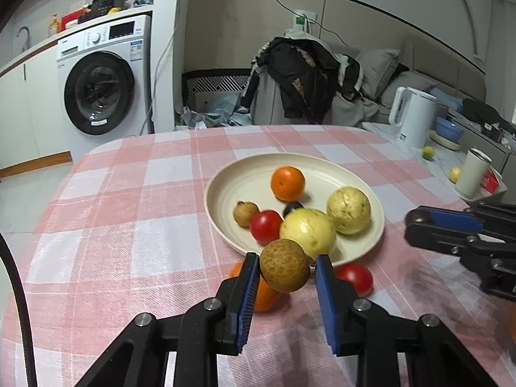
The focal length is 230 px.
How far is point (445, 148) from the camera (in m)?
0.94
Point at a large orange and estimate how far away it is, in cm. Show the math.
Position in the image: (288, 182)
Endpoints: (270, 184), (304, 184)
Size in pixels = 304 - 270 = 34 px
Real size: about 3.9 cm
Depth = focal length * real size / size in pixels = 230 * 3.9 / 34 = 26.4 cm
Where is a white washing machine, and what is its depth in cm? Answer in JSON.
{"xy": [114, 95], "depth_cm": 99.6}
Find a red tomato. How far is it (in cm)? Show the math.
Position in the image: (265, 223)
Endpoints: (251, 233), (281, 218)
Size in pixels = sqrt((281 - 251)^2 + (233 - 218)^2) = 34 px
Real size: about 3.1 cm
Depth = focal length * real size / size in pixels = 230 * 3.1 / 34 = 21.0 cm
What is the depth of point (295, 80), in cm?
95.0
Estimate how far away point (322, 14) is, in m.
1.45
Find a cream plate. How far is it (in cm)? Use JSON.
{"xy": [244, 179], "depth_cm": 30.1}
